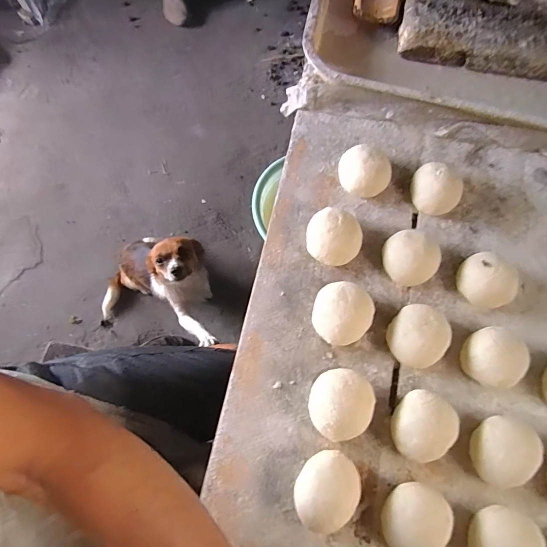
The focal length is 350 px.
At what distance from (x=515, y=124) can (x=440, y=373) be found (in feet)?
1.119

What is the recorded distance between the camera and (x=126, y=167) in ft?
3.933

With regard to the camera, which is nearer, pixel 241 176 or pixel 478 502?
pixel 478 502

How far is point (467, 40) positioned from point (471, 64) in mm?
37

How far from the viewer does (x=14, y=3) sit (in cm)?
134.3

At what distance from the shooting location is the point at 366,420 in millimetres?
351

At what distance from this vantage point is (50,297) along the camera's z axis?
1.079m

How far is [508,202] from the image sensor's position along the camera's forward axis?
1.506 feet

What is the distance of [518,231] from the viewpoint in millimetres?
445

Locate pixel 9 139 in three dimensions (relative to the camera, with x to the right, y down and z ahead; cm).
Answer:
(-90.9, -46.3, 121.9)

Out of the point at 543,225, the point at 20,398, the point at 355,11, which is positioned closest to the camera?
the point at 20,398

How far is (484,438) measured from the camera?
1.163 feet

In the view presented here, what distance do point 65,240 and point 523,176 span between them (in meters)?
1.202

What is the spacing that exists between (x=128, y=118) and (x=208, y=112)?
277 millimetres

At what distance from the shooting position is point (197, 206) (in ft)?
3.867

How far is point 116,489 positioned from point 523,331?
436mm

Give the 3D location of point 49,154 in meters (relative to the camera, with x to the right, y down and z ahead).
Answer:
(-0.768, -0.409, 1.214)

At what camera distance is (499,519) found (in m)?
0.332

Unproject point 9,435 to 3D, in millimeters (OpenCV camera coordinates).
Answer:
(-161, 99, 216)

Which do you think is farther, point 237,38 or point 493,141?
point 237,38

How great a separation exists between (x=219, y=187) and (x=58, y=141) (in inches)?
22.88

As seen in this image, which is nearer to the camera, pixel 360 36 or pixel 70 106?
pixel 360 36

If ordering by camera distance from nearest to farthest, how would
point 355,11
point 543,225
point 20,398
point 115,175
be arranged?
point 20,398
point 543,225
point 355,11
point 115,175
